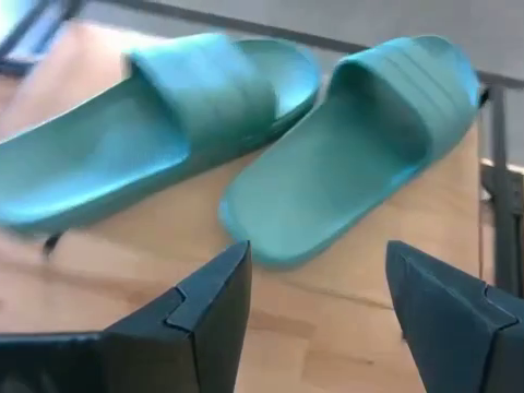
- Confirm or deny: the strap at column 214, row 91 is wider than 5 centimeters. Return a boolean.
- true
